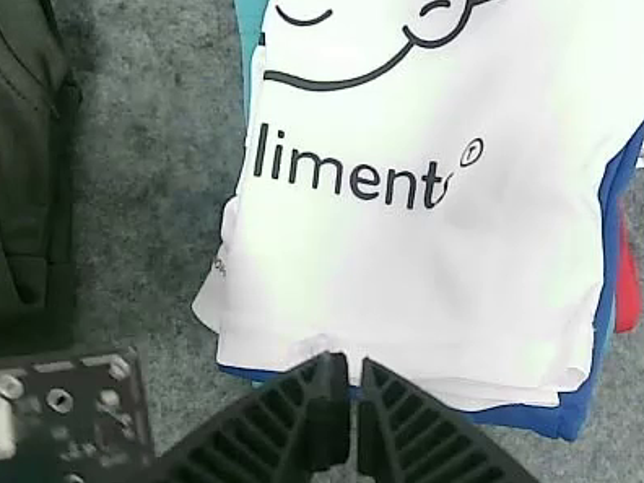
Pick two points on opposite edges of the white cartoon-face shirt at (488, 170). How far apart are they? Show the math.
True size: about 13.6 cm
Endpoints: (246, 123), (622, 196)
Size in pixels = sqrt((622 - 246)^2 + (196 - 123)^2) = 383 px
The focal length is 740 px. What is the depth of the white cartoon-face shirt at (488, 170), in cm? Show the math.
Distance from the camera = focal length * true size / size in pixels = 740 * 13.6 / 383 = 26.3 cm
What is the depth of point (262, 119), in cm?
24.7
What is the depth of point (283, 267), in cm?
24.6
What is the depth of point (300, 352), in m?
0.25
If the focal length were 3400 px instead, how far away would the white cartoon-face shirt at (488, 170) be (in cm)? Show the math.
Distance from the camera = focal length * true size / size in pixels = 3400 * 13.6 / 383 = 120.7 cm
